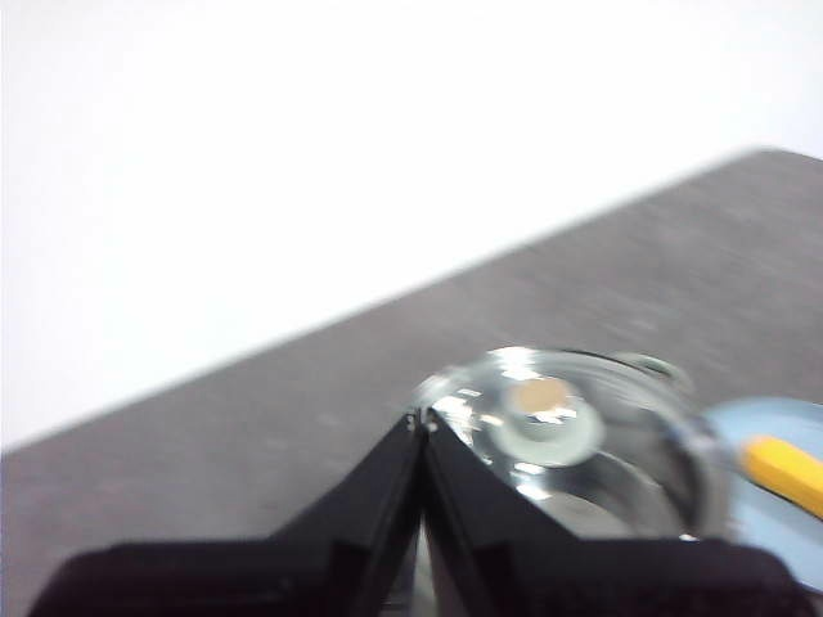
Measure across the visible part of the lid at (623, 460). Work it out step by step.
Actual size ≈ 23.0 cm
Endpoints: (484, 356), (722, 535)
Size in pixels = √((722 - 484)² + (535 - 356)²) = 298 px
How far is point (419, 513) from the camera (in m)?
0.118
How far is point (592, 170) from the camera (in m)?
0.972
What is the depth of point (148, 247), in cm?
72.4
